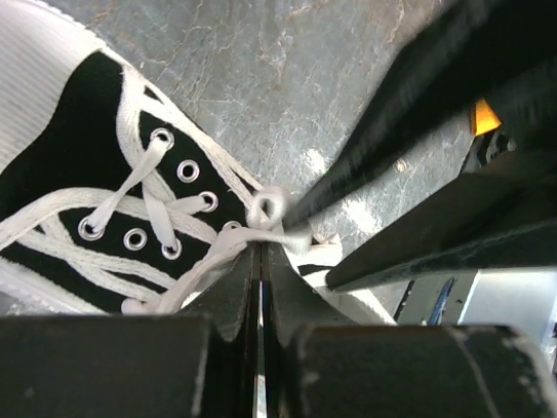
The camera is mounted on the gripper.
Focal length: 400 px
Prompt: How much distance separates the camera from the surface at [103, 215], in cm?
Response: 13.8 centimetres

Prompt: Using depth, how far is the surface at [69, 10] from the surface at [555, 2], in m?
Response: 0.171 metres

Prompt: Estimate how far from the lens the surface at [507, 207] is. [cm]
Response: 10.2 centimetres

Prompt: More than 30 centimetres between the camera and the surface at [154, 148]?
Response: No

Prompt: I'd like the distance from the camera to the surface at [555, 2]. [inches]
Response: 2.6 inches

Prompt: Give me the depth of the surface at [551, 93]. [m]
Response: 0.106 metres

